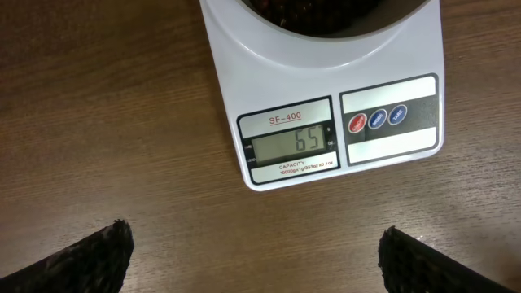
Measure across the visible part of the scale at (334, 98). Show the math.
Real size ≈ 15.3 cm
Edge pixels: (223, 96), (444, 79)
Size in the image = √((444 − 223)² + (96 − 79)²) = 222 px
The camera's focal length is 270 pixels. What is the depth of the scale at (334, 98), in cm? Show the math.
Distance = focal length × real size ÷ size in the image = 270 × 15.3 ÷ 222 = 18.6 cm
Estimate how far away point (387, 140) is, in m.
0.194
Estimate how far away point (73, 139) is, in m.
0.216
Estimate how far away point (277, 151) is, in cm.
19.6
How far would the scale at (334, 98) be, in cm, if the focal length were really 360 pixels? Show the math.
Distance = focal length × real size ÷ size in the image = 360 × 15.3 ÷ 222 = 24.8 cm
